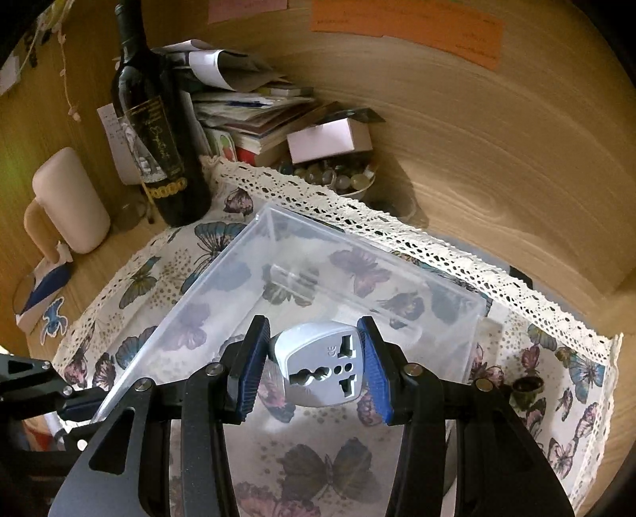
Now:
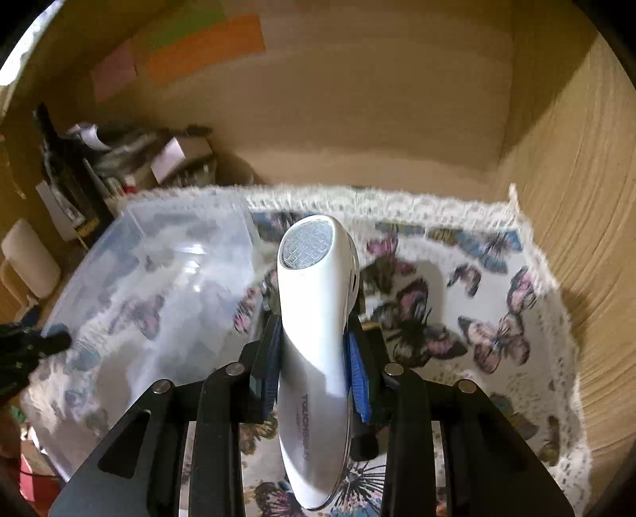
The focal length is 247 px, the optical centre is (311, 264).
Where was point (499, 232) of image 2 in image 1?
[594, 363]
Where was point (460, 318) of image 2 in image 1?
[551, 439]
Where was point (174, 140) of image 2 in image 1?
[342, 118]
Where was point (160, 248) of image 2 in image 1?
[291, 267]
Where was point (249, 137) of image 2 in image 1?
[429, 155]
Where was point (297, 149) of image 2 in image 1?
[475, 197]
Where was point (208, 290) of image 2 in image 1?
hidden
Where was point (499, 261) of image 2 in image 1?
[585, 390]
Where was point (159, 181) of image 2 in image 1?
[295, 161]
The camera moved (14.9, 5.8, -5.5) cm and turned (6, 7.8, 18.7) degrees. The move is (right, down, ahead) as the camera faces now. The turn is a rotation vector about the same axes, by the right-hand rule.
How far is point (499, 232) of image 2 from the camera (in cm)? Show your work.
In image 1: (594, 363)
Lens distortion: too large to triangulate
Depth by eye ≈ 21.8 cm
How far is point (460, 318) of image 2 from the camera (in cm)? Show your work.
In image 1: (551, 439)
Lens distortion: too large to triangulate
Depth by eye ≈ 17.6 cm
